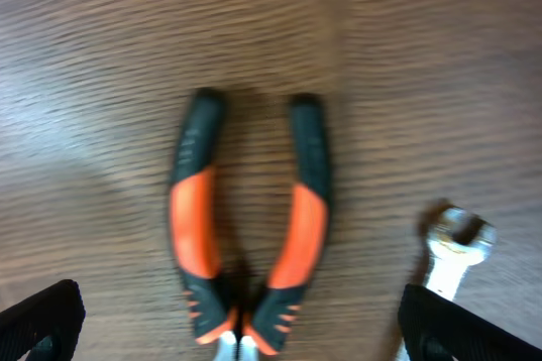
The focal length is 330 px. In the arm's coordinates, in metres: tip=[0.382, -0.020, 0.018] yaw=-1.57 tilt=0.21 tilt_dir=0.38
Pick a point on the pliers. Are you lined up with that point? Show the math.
Pliers: at (299, 240)
Where the gripper would land: (246, 250)
Gap right in the picture ≈ 0.018 m
Gap up in the picture ≈ 0.012 m
Picture right, in the arm's axes = (cos(yaw), sin(yaw)) = (cos(-1.57), sin(-1.57)) = (0.001, -1.000)
Picture up, in the arm's axes = (-sin(yaw), cos(yaw)) = (1.000, 0.001)
Move = gap right * picture right + gap up * picture up = 0.018 * (0.001, -1.000) + 0.012 * (1.000, 0.001) = (0.012, -0.018) m
Target = tip + move = (0.382, -0.020) + (0.012, -0.018) = (0.394, -0.038) m
Distance to move = sqrt(0.012^2 + (-0.018)^2) = 0.022 m
Lined up (within 0.02 m)? 0.022 >= 0.02, so no
